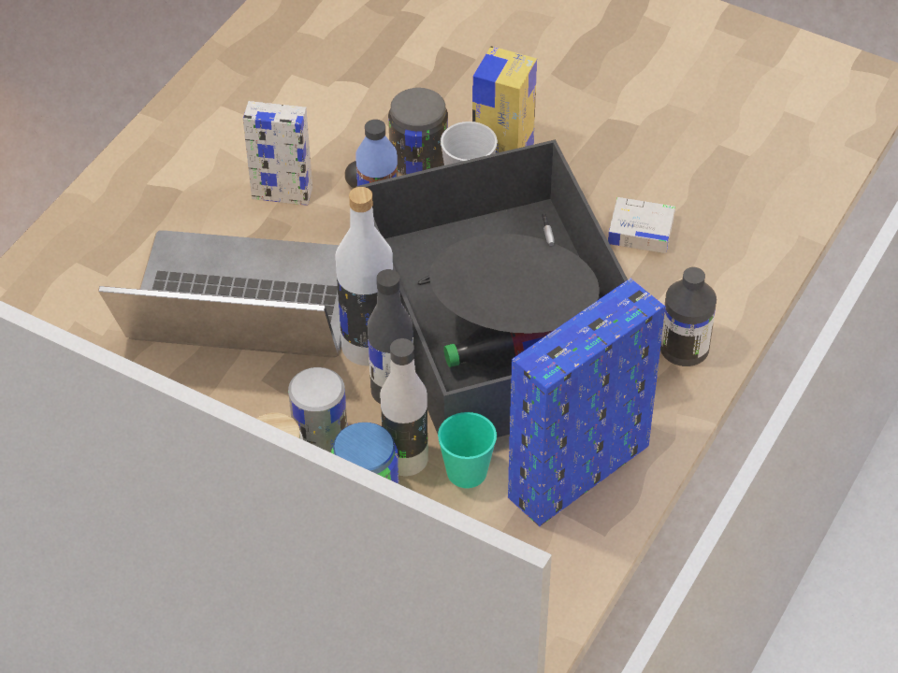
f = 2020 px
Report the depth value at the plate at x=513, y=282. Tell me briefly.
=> About 9 feet from the camera.
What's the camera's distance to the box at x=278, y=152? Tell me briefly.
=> Roughly 10 feet from the viewpoint.
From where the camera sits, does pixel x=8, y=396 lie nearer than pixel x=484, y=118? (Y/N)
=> Y
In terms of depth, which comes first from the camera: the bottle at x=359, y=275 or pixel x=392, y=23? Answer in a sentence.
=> That's the bottle at x=359, y=275.
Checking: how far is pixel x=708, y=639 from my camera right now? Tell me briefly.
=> Around 9 feet.
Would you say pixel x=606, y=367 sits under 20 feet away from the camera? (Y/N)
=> Y
